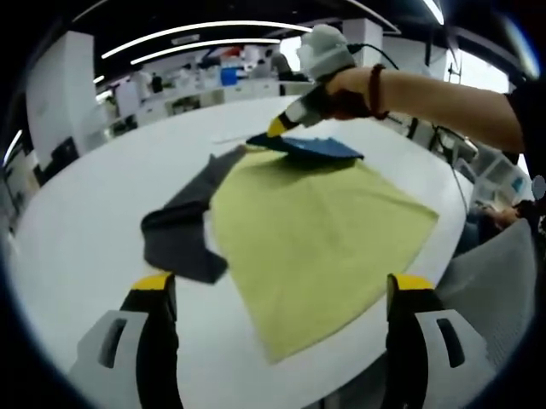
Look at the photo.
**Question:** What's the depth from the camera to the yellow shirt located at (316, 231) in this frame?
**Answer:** The camera is 0.251 meters from the yellow shirt located at (316, 231).

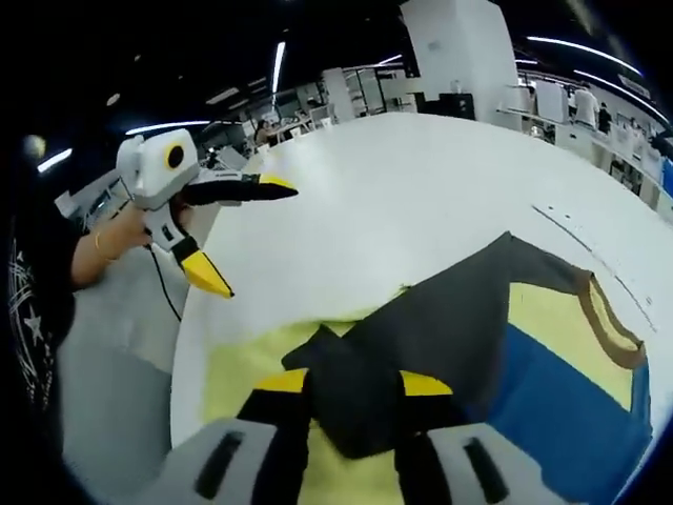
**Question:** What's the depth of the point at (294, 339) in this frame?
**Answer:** The camera is 0.197 meters from the point at (294, 339).

